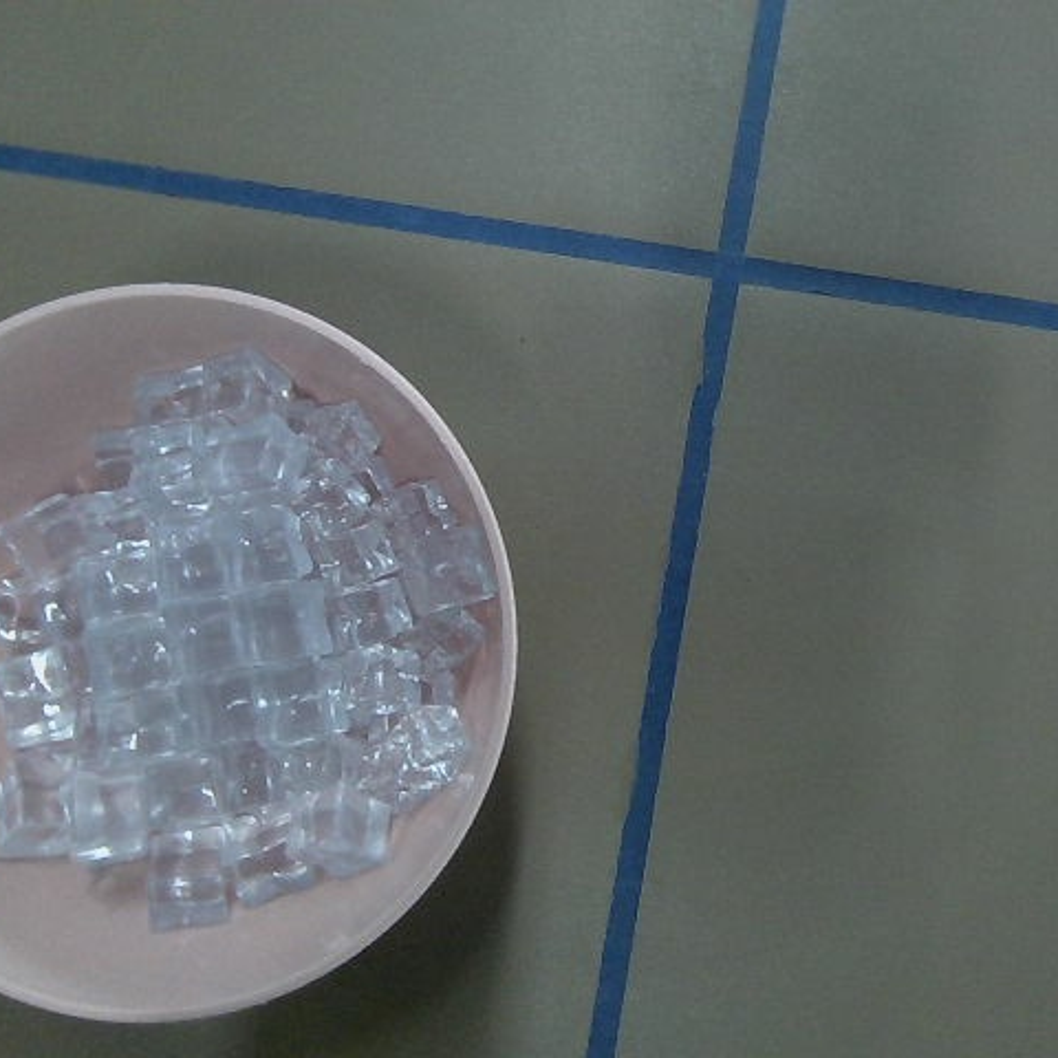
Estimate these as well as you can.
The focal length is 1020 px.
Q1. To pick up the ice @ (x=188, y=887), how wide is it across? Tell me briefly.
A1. The true width of the ice @ (x=188, y=887) is 0.9 inches.

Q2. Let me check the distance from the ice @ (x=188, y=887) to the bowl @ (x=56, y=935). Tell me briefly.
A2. Going straight from the ice @ (x=188, y=887) to the bowl @ (x=56, y=935) covers 1.5 inches.

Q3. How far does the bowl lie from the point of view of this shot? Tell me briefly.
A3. From where the picture was taken, the bowl is about 11.8 inches away.

